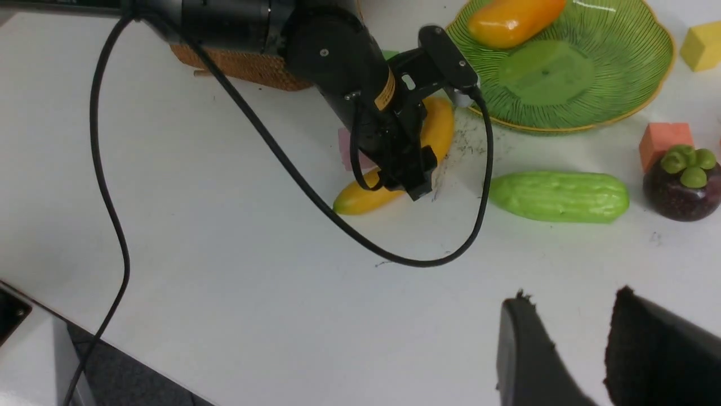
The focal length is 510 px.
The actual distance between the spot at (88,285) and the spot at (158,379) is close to 5 inches.
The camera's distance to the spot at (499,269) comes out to 19 inches.
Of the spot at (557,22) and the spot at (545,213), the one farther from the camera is the spot at (557,22).
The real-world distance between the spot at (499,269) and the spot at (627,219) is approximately 5 inches.
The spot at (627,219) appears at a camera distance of 19 inches.
